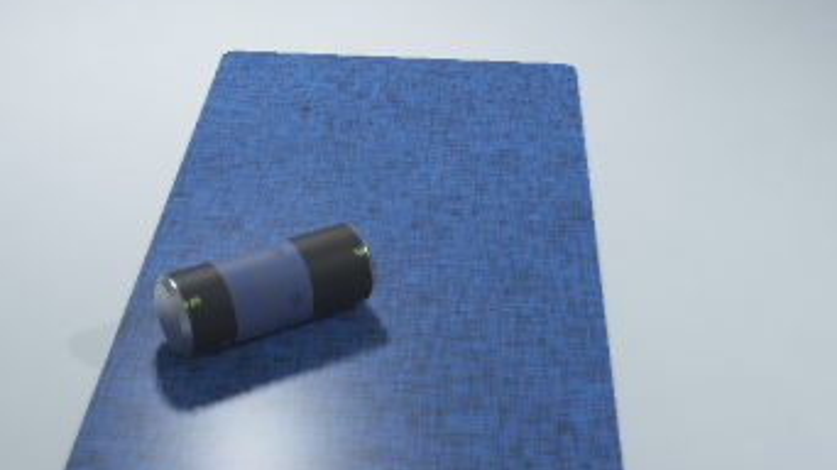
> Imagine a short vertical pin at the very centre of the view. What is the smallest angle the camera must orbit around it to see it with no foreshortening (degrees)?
32
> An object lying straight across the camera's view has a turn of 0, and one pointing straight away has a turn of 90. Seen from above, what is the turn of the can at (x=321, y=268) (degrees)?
31
